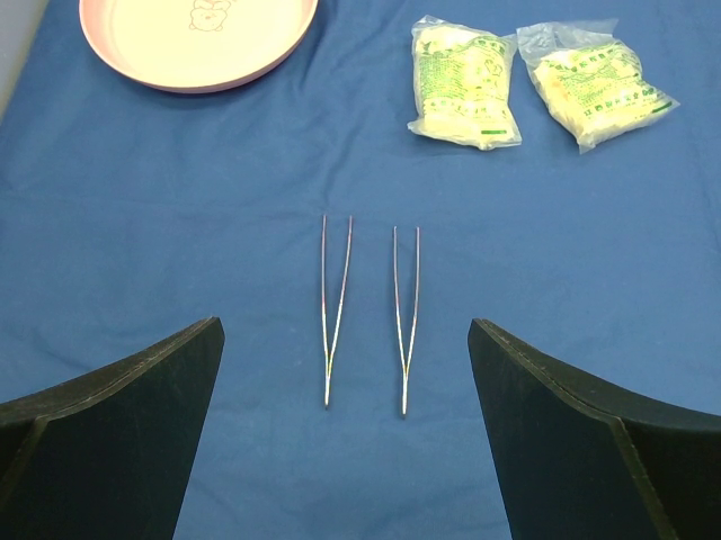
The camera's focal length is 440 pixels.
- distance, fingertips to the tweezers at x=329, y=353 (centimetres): 15.4
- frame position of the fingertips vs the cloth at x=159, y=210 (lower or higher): lower
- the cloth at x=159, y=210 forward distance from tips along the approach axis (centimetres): 17.0
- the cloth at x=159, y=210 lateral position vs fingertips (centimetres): left: 14.8
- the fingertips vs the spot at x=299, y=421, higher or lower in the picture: higher
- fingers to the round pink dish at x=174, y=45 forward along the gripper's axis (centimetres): 32.3
